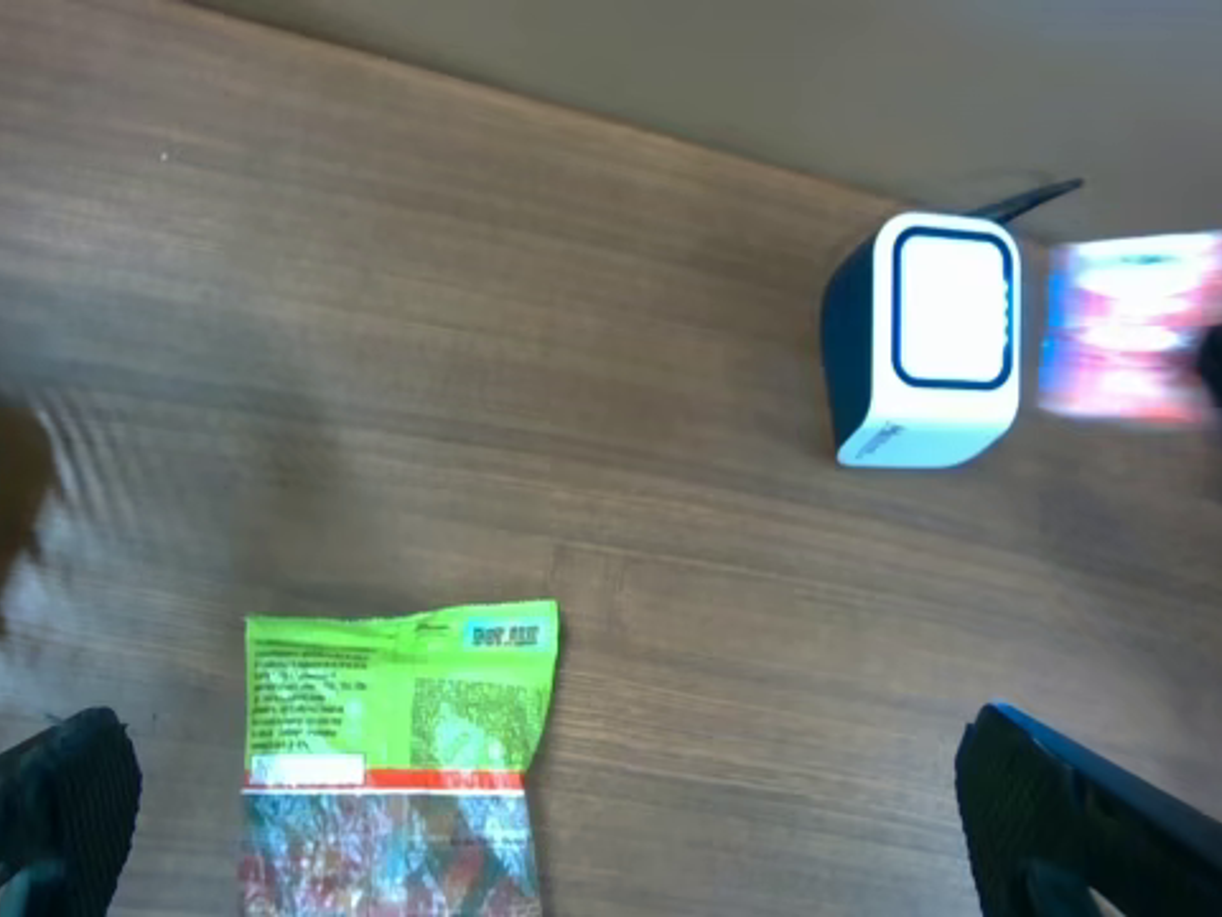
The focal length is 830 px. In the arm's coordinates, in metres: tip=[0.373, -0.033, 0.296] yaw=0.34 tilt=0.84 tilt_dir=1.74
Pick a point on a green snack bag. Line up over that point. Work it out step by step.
Green snack bag: pixel (400, 701)
Going straight down, the gripper lands at: (421, 772)
Gap right in the picture ≈ -0.011 m
Gap up in the picture ≈ 0.029 m
Picture right, in the arm's axes = (cos(yaw), sin(yaw)) = (cos(0.34), sin(0.34)) = (0.943, 0.333)
Picture up, in the arm's axes = (-sin(yaw), cos(yaw)) = (-0.333, 0.943)
Move = gap right × picture right + gap up × picture up = -0.011 × (0.943, 0.333) + 0.029 × (-0.333, 0.943) = (-0.020, 0.024) m
New position = tip + move = (0.373, -0.033) + (-0.020, 0.024) = (0.353, -0.009) m
Length of the move = √((-0.020)² + 0.024²) = 0.031 m
Lined up to begin with (within 0.02 m)? 0.031 ≥ 0.02, so no
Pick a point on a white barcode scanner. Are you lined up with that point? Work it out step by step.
White barcode scanner: pixel (920, 304)
Going straight down, the gripper lands at: (421, 772)
Gap right in the picture ≈ 0.240 m
Gap up in the picture ≈ 0.228 m
Picture right, in the arm's axes = (cos(yaw), sin(yaw)) = (cos(0.34), sin(0.34)) = (0.943, 0.333)
Picture up, in the arm's axes = (-sin(yaw), cos(yaw)) = (-0.333, 0.943)
Move = gap right × picture right + gap up × picture up = 0.240 × (0.943, 0.333) + 0.228 × (-0.333, 0.943) = (0.150, 0.295) m
New position = tip + move = (0.373, -0.033) + (0.150, 0.295) = (0.523, 0.262) m
Length of the move = √(0.150² + 0.295²) = 0.331 m
Lined up (within 0.02 m)? 0.331 ≥ 0.02, so no
